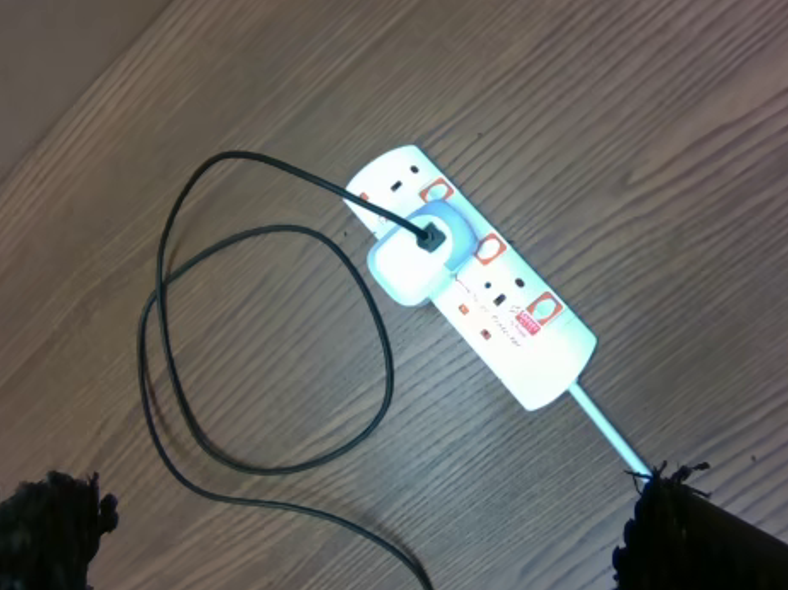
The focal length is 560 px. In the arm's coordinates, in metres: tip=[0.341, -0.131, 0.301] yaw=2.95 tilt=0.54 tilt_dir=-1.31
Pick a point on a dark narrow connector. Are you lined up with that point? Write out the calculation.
Dark narrow connector: at (435, 237)
Spot straight below the gripper: (481, 375)
Offset right in the picture ≈ -0.023 m
Offset up in the picture ≈ 0.088 m
Picture right, in the arm's axes = (cos(yaw), sin(yaw)) = (cos(2.95), sin(2.95)) = (-0.982, 0.190)
Picture up, in the arm's axes = (-sin(yaw), cos(yaw)) = (-0.190, -0.982)
Move = offset right * picture right + offset up * picture up = -0.023 * (-0.982, 0.190) + 0.088 * (-0.190, -0.982) = (0.006, -0.091) m
Target = tip + move = (0.341, -0.131) + (0.006, -0.091) = (0.347, -0.222) m
Distance to move = sqrt(0.006^2 + (-0.091)^2) = 0.091 m
Lined up (within 0.02 m)? 0.091 >= 0.02, so no
